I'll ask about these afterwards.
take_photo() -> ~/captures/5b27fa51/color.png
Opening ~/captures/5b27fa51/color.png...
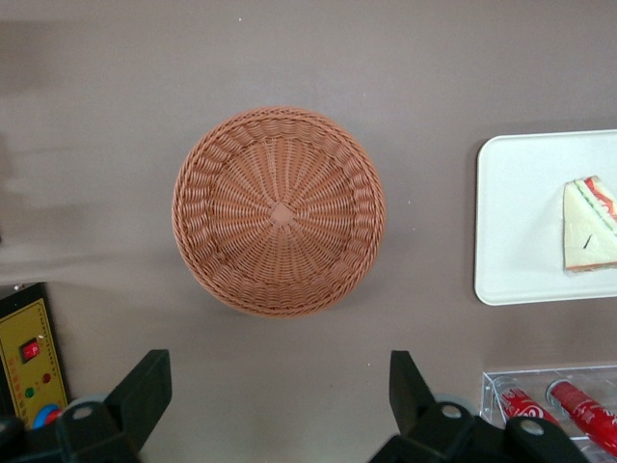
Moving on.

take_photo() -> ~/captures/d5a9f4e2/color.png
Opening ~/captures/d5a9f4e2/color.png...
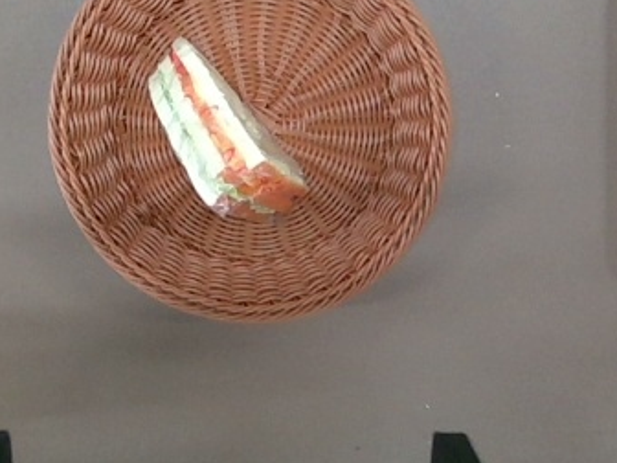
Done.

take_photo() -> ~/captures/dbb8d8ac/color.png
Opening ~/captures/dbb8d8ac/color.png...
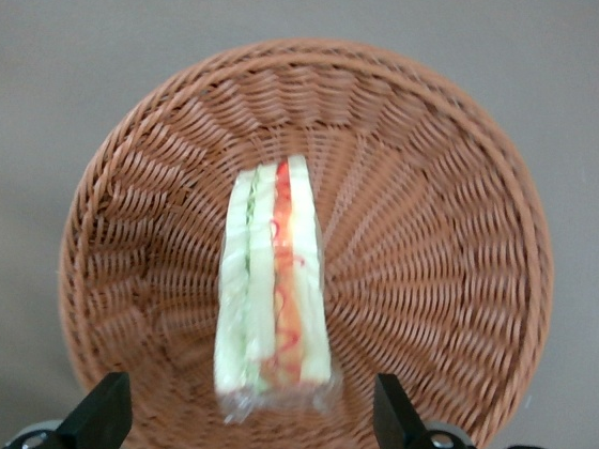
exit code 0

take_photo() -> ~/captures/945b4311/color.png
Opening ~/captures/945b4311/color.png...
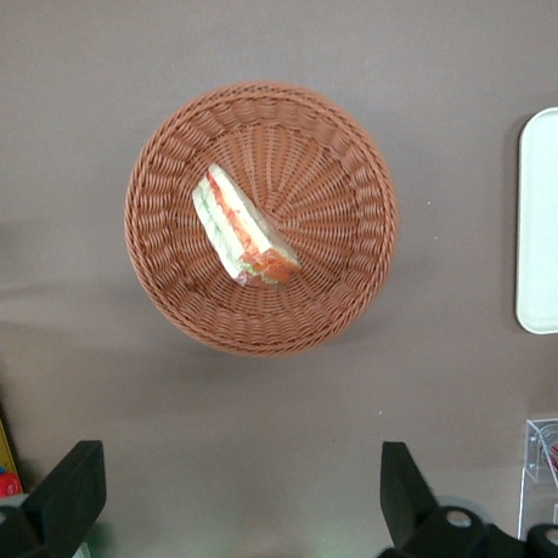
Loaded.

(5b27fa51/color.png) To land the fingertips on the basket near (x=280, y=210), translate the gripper 1.2 in left, 1.0 in up and 15.8 in forward.
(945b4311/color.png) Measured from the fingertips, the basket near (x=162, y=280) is 15.8 in away.
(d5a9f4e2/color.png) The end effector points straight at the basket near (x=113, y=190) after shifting 4.6 in left and 0.2 in up.
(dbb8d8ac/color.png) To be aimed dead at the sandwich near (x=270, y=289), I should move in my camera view up.
